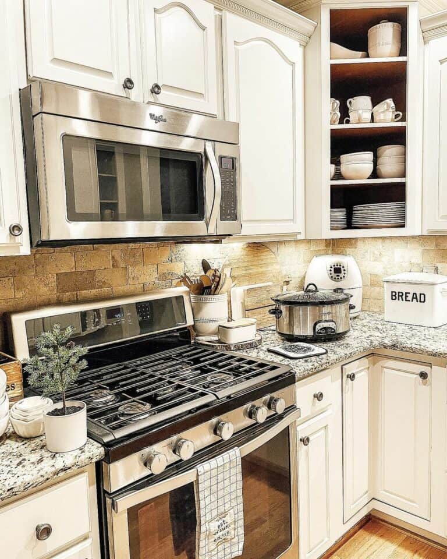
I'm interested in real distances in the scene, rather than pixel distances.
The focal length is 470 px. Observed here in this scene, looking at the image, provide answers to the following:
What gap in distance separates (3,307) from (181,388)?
0.66m

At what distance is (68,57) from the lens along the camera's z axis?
1405 mm

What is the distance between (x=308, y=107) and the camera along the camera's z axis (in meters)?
2.33

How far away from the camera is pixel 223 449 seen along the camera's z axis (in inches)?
56.6

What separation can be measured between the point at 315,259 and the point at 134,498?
173cm

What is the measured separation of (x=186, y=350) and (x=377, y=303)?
132 centimetres

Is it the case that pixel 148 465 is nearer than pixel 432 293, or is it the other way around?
pixel 148 465

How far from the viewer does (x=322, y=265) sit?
258 centimetres

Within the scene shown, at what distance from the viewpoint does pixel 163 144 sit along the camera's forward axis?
160 cm

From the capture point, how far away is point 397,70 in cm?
242

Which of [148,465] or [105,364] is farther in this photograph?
[105,364]

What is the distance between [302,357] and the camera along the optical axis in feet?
6.10

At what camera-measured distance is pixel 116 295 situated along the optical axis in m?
1.89

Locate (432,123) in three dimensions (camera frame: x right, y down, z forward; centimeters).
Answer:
(102, -76, 232)

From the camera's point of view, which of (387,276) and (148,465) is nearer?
(148,465)

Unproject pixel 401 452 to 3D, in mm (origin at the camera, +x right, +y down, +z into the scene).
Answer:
(785, 762, 2090)

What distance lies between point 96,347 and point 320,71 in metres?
1.64

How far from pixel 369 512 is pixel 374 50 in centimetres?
225

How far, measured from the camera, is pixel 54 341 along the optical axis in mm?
1209

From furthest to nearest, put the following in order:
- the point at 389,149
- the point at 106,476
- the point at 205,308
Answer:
the point at 389,149, the point at 205,308, the point at 106,476

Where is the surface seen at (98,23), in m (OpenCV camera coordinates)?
(-0.39, -0.79, 1.47)

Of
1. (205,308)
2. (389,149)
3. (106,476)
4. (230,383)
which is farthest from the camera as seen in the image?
(389,149)

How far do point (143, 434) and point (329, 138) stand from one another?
170 centimetres
